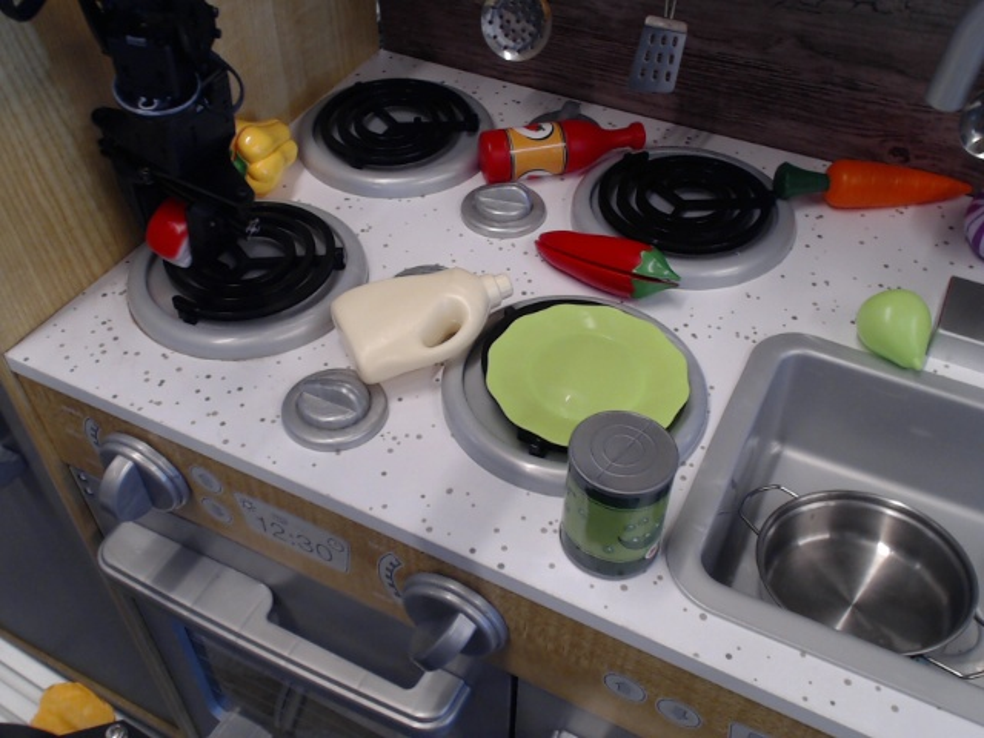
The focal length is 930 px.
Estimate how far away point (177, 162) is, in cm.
46.1
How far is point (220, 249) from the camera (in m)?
0.52
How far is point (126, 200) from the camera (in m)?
0.51
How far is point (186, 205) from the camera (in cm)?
49.3
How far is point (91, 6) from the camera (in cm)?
39.7
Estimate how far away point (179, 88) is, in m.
0.43
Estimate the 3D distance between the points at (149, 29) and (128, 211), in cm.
13.1
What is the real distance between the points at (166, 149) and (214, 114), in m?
0.03
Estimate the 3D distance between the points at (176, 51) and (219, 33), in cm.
3.6
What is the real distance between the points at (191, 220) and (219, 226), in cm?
1.4
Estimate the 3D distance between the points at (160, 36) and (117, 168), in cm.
10.1
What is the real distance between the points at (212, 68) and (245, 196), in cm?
6.2
